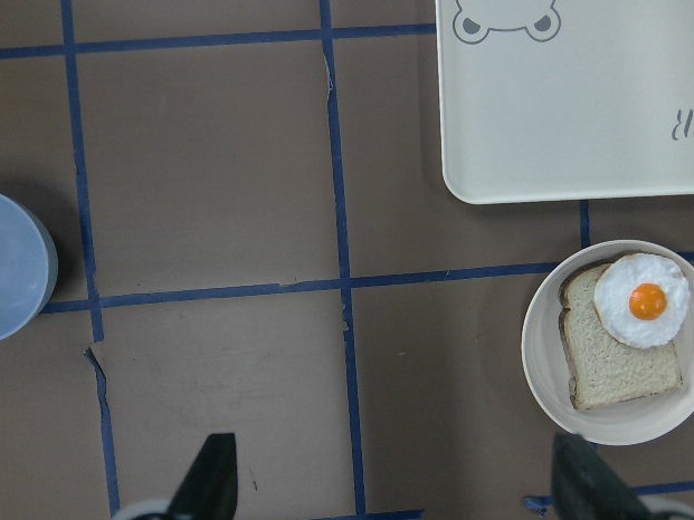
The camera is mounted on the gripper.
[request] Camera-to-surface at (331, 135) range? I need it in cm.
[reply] 49.7
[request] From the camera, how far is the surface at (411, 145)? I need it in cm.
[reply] 50.1
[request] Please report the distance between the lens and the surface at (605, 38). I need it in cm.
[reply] 50.2
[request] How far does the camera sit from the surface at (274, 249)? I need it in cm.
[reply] 50.1
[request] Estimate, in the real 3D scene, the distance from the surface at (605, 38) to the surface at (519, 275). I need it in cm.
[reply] 24.5
